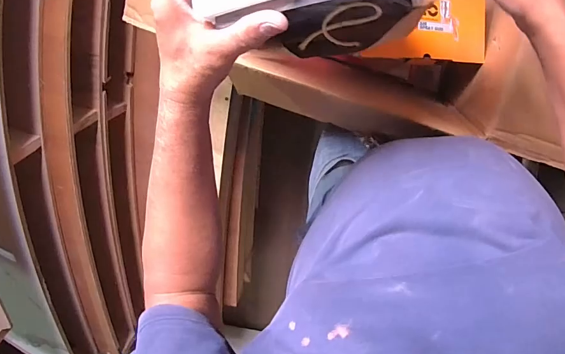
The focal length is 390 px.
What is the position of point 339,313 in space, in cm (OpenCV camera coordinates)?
(3.6, 9.4, 25.5)

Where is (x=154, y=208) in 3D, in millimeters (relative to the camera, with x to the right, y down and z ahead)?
(-126, 33, 370)

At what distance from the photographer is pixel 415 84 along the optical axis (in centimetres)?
69.8

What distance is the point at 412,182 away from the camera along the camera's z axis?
1.076 feet

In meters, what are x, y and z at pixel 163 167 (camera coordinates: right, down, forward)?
(-0.109, -0.007, 0.344)

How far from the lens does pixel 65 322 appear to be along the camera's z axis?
0.81 metres

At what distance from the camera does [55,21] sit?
1.638 ft

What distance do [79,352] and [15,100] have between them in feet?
2.13

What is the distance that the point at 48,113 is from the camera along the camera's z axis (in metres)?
0.57

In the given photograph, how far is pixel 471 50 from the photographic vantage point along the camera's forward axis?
523 millimetres

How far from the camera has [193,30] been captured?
27.2 centimetres

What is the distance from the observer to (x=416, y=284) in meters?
0.25

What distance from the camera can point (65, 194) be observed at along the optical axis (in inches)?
25.04
